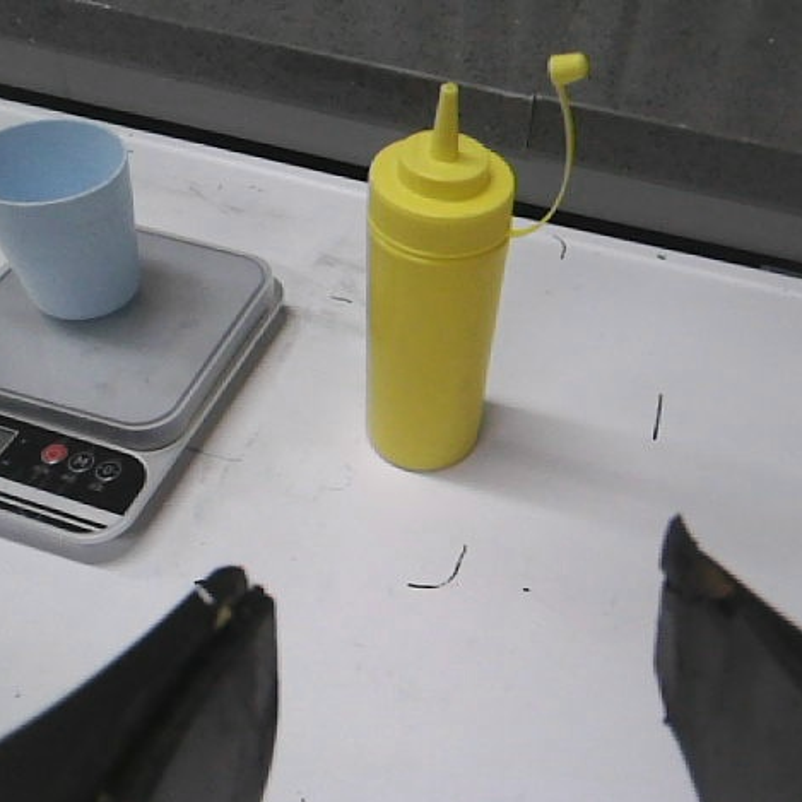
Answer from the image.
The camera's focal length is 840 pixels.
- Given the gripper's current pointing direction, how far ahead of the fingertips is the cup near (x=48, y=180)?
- about 35.4 centimetres
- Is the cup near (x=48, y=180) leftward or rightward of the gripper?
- left
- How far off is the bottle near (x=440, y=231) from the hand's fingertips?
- about 23.8 centimetres
